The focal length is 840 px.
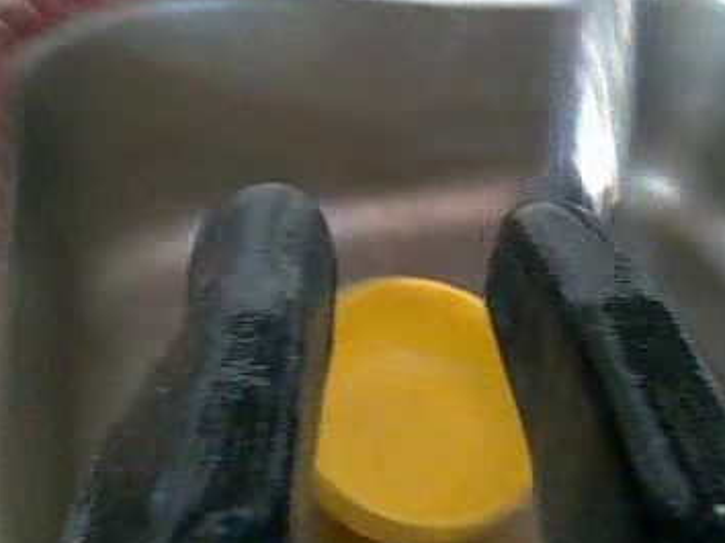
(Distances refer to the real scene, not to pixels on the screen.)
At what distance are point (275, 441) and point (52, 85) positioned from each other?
0.309 m

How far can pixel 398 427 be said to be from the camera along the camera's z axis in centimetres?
32.0

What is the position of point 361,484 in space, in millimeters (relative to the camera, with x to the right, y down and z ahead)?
(0, 75, 302)

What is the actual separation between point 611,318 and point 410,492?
0.240 meters

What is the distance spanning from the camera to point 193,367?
0.217 ft

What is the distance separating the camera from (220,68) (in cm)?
38.8

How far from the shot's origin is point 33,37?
0.324 metres

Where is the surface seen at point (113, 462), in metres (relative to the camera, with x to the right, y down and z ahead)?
(-0.018, 0.014, 0.062)

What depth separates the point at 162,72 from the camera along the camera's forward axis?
14.78 inches

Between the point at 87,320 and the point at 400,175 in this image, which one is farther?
the point at 400,175

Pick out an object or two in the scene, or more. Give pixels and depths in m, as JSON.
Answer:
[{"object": "bowl", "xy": [416, 406], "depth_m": 0.327}]

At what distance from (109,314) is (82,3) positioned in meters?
0.137

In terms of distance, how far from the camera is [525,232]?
0.301 feet

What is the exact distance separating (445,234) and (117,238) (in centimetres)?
18.1

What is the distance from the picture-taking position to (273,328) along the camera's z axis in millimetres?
71

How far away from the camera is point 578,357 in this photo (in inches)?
2.84
